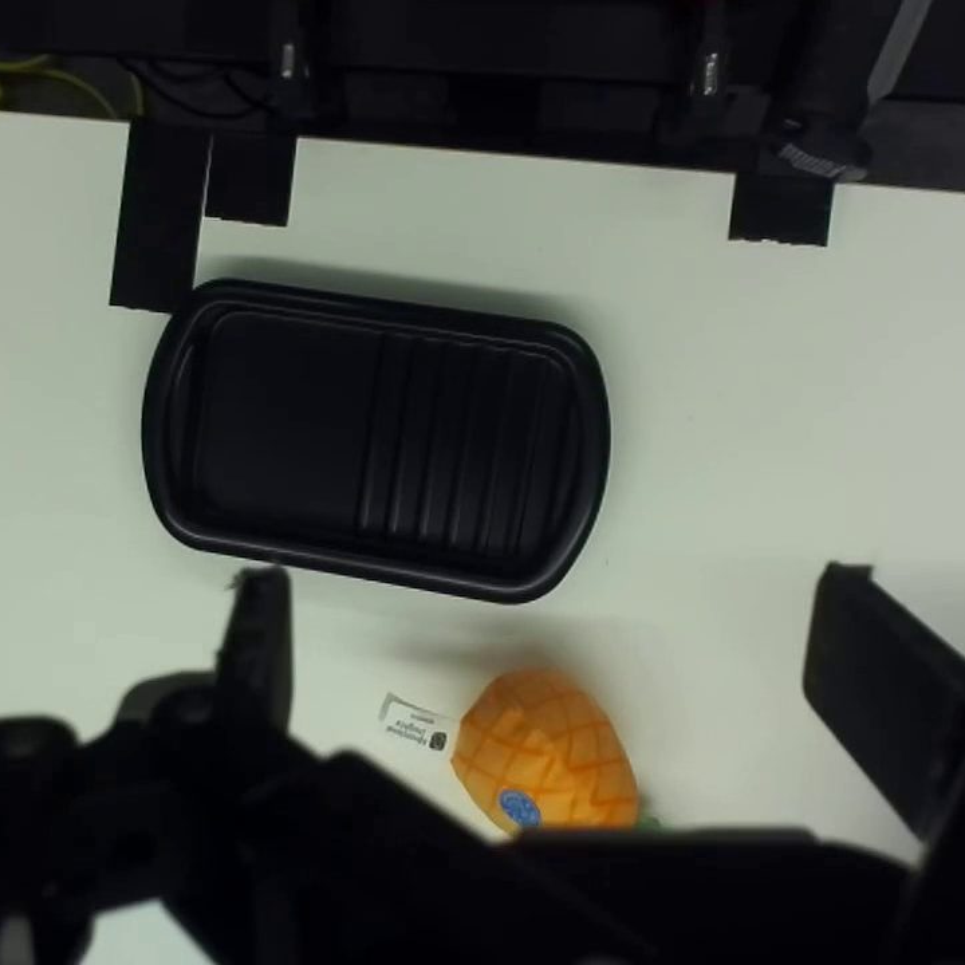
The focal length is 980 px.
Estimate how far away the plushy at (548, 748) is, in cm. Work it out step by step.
Real span: about 8.6 cm
Edges: (452, 753), (622, 745)
Apparent span = sqrt((622 - 452)^2 + (753 - 745)^2) = 170 px
Distance from the camera = focal length * real span / apparent span = 980 * 8.6 / 170 = 49.6 cm
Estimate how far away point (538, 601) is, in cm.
56.2
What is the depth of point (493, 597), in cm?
53.5
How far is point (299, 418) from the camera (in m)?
0.570
